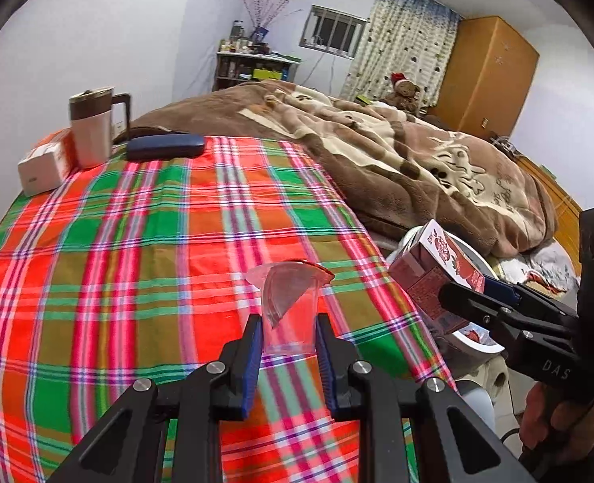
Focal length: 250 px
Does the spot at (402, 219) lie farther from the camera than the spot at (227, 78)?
No.
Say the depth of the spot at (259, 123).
25.9 inches.
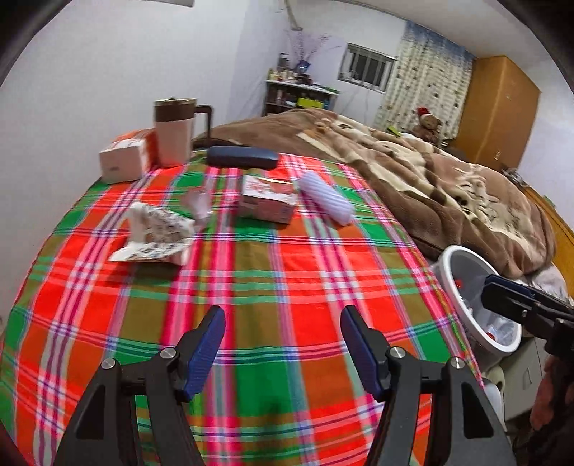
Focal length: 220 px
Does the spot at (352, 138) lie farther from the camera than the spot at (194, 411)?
Yes.
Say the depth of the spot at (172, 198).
11.5 inches.
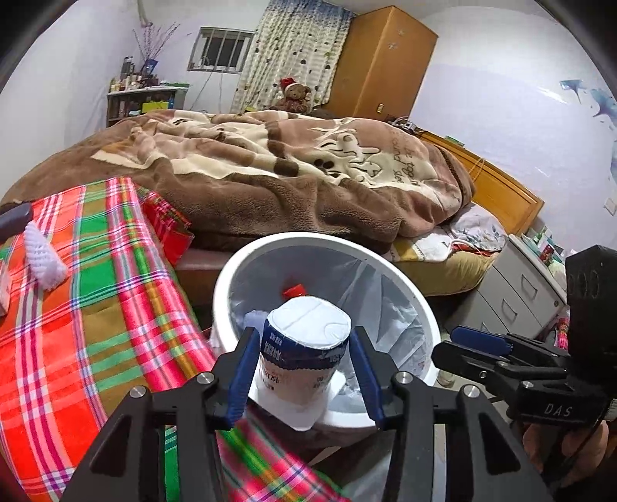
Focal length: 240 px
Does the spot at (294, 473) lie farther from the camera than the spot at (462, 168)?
No.
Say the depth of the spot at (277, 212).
19.3 inches.
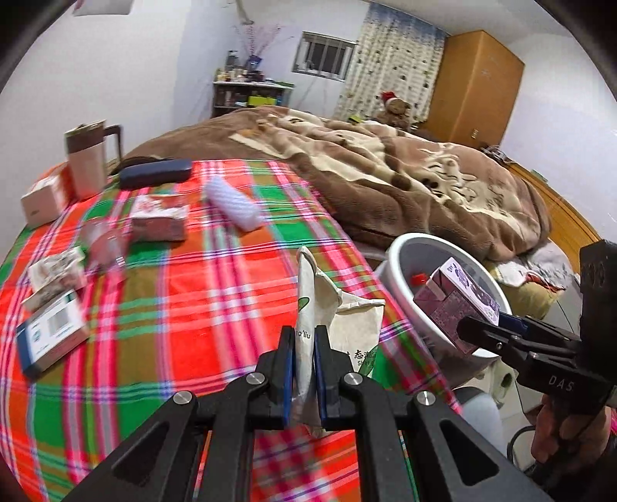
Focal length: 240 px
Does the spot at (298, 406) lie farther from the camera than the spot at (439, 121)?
No.
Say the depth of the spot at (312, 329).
4.2 inches.
